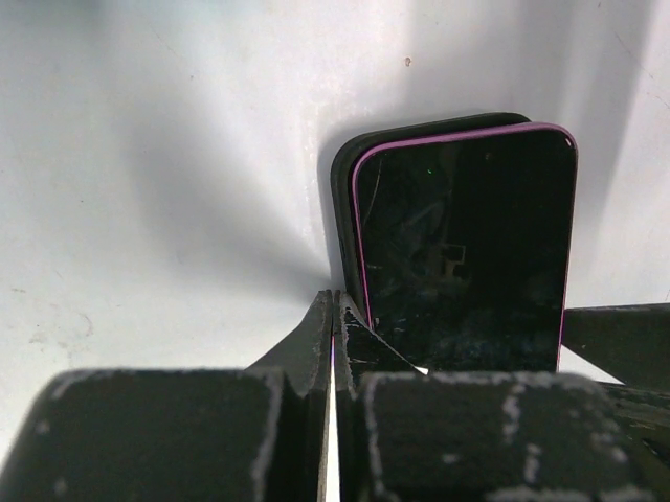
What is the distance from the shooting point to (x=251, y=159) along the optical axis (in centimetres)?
13.1

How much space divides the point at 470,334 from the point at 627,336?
0.184ft

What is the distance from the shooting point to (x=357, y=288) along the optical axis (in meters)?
0.146

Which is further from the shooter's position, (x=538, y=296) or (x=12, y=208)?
(x=538, y=296)

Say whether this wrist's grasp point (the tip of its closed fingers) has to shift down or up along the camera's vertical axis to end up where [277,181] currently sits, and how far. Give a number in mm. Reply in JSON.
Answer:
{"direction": "up", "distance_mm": 42}

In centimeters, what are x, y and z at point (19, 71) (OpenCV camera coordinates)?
(-8.3, -4.7, 10.5)

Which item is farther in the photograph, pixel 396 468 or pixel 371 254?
pixel 371 254

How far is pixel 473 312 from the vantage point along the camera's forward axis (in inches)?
6.16

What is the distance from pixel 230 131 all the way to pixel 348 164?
0.124 ft

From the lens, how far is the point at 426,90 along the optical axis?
0.460 feet

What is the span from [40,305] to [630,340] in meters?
0.202

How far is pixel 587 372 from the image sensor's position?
0.223 meters

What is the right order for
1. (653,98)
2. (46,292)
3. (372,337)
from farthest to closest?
(653,98)
(46,292)
(372,337)

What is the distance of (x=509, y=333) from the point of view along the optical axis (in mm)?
163

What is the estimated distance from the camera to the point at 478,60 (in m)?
0.142

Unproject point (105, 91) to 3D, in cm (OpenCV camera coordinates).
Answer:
(-6.5, -4.5, 11.2)

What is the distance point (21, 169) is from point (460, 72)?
0.458 feet

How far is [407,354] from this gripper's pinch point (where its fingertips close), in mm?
37

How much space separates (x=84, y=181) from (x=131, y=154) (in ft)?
0.051

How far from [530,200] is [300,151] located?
0.269ft

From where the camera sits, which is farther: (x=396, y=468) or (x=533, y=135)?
(x=533, y=135)

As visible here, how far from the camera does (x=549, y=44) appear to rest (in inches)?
5.83

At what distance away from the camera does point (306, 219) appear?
14.3cm

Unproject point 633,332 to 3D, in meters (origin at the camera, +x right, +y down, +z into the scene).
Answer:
(0.108, 0.028, 0.148)

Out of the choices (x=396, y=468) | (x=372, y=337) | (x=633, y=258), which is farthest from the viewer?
(x=633, y=258)

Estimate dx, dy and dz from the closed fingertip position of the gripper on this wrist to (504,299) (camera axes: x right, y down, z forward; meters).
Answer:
(0.066, 0.000, 0.008)

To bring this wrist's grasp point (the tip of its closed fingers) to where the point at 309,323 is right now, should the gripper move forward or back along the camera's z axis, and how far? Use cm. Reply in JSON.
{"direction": "back", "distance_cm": 3.8}
